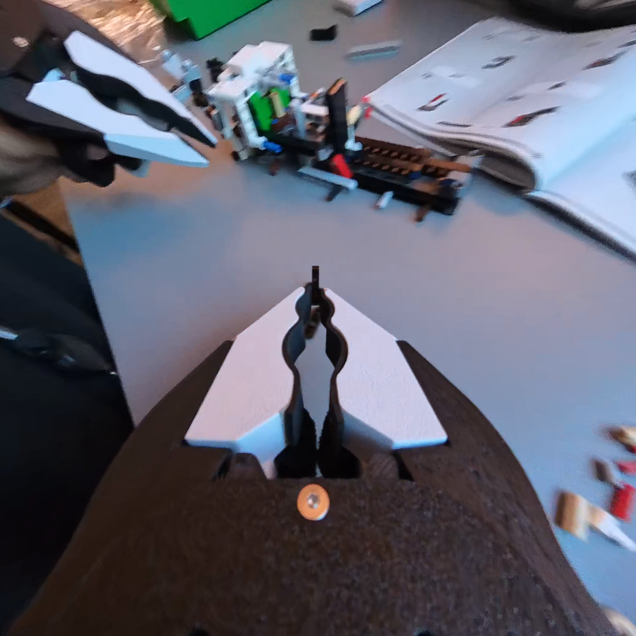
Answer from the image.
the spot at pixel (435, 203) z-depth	196 mm.
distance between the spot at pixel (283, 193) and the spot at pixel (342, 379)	206 mm.
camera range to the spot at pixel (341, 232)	209 mm.
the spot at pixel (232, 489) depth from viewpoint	51 mm.
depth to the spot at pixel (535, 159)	176 mm.
